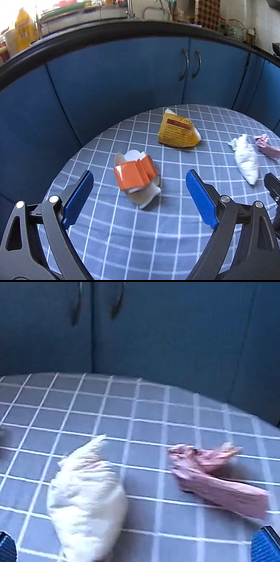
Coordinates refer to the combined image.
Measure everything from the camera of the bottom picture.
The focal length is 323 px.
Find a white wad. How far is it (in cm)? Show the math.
Location: (87, 502)
Endpoints: (51, 521), (125, 493)
Span in the image = sqrt((125 - 51)**2 + (521 - 493)**2) = 79 px
Real span ~ 4.6 cm
Depth = focal length * real span / span in the image = 323 * 4.6 / 79 = 18.8 cm
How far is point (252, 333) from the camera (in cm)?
67.6
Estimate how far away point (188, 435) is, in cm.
25.8
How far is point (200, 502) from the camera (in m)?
0.21
